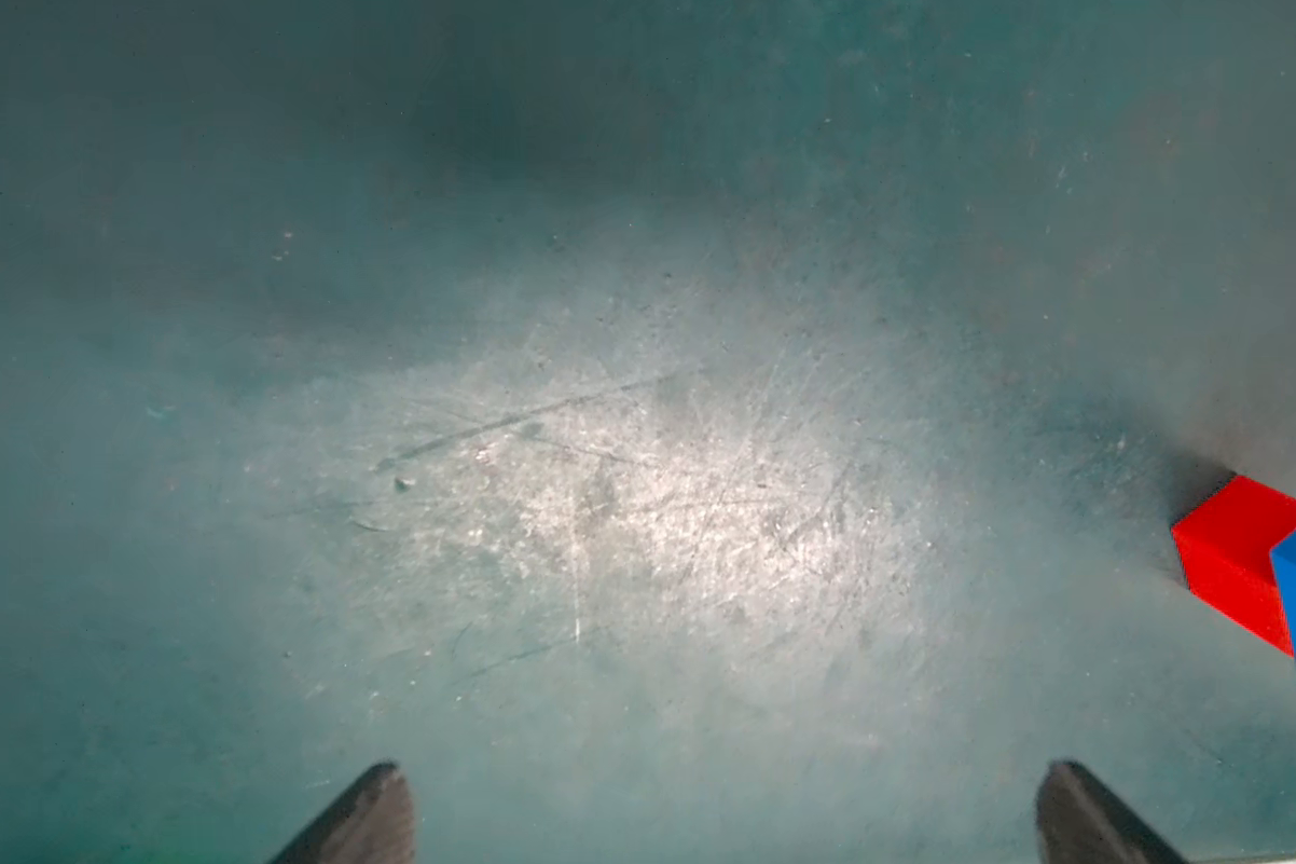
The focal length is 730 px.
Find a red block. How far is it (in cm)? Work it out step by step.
Pixel: (1225, 538)
Endpoints: (1222, 611), (1277, 490)
Apparent size = sqrt((1277 - 1222)^2 + (611 - 490)^2) = 133 px
Real size ≈ 4.1 cm
Depth = focal length * real size / apparent size = 730 * 4.1 / 133 = 22.5 cm
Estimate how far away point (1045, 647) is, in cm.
24.4
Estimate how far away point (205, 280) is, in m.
0.144
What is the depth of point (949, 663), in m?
0.234
